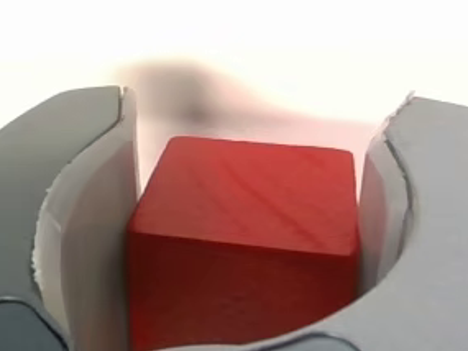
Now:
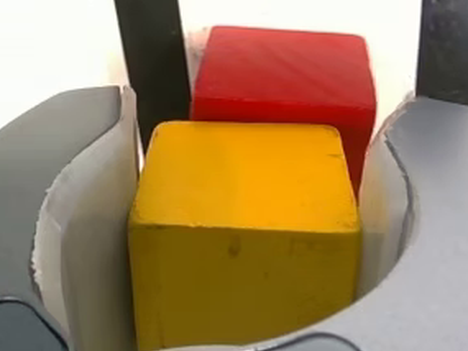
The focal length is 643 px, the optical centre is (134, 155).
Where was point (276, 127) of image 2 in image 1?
moved
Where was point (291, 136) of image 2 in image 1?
moved
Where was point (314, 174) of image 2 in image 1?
moved
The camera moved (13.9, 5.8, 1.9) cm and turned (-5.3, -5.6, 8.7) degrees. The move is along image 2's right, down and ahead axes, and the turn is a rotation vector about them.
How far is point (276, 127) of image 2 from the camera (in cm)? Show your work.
In image 1: it moved, so can't triangulate
Depth ≈ 13.2 cm
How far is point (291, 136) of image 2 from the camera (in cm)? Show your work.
In image 1: it moved, so can't triangulate
Depth ≈ 12.9 cm
